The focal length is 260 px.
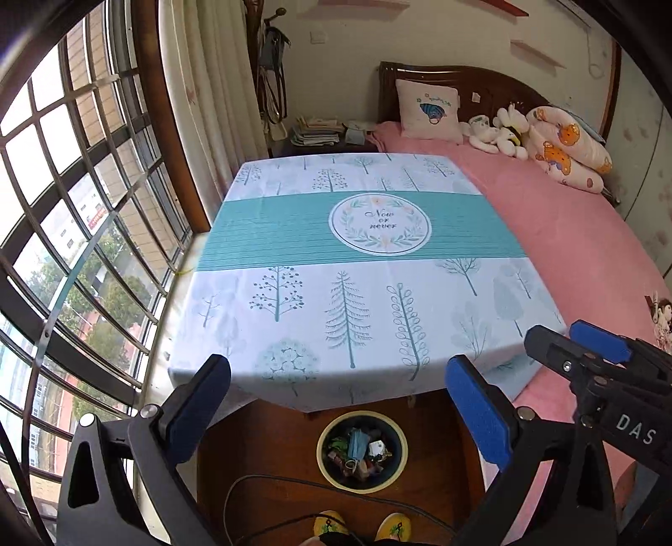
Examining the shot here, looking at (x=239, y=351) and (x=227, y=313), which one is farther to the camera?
(x=227, y=313)

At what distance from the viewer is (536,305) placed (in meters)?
0.356

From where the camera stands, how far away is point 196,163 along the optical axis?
2.432ft

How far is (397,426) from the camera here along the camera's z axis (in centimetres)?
61.1

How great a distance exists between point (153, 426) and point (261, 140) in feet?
3.906

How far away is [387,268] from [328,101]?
1.398 metres

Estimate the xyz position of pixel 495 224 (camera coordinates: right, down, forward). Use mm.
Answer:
(367, -137, 497)

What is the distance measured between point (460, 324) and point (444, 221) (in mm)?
245

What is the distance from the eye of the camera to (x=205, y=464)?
27.80 inches

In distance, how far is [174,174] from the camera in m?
0.791

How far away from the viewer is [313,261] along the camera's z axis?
43.4 centimetres

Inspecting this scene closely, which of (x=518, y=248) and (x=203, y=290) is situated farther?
(x=518, y=248)

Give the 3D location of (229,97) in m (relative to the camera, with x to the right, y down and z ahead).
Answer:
(-0.379, -0.676, 0.699)

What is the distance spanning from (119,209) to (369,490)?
1.023 metres

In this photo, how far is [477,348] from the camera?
1.046 feet

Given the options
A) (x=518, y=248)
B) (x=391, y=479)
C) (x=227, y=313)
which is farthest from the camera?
(x=391, y=479)

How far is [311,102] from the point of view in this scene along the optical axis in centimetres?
128.1

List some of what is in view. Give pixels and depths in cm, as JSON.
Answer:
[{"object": "tablecloth-covered table", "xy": [357, 261], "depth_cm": 43.1}]
